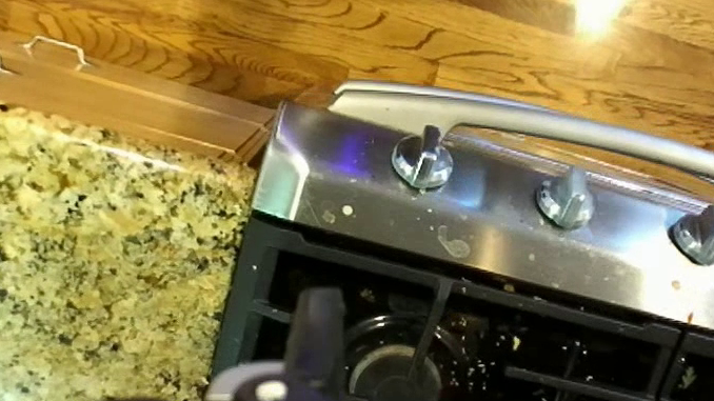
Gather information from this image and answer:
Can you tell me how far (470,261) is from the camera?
0.629 metres

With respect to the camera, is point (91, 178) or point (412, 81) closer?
point (91, 178)

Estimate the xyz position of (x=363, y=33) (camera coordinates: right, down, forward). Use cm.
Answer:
(1.6, -32.4, 153.3)

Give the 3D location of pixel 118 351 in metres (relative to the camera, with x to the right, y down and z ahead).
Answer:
(-0.202, 0.129, 0.666)

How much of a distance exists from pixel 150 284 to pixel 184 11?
0.986 metres

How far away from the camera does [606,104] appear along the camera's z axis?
61.39 inches

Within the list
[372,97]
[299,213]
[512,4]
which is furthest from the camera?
[512,4]

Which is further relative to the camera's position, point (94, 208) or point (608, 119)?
point (608, 119)

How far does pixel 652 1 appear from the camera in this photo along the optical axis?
1.524 metres

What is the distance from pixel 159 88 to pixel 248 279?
673mm

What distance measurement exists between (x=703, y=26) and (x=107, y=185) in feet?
4.295

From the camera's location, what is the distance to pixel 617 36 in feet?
5.035

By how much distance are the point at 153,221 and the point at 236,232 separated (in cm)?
6.7

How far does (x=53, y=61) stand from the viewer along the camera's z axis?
114.6cm

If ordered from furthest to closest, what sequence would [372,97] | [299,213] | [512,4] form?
[512,4]
[372,97]
[299,213]

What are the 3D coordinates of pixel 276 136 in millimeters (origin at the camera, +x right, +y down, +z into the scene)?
(-66, -52, 649)

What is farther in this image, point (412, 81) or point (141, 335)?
point (412, 81)

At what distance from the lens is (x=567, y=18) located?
5.016ft

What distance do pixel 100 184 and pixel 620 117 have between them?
3.932 feet

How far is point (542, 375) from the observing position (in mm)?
635

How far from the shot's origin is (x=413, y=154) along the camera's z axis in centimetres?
62.8

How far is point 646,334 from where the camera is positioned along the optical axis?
63.8 cm

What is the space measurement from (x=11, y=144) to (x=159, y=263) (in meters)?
0.145
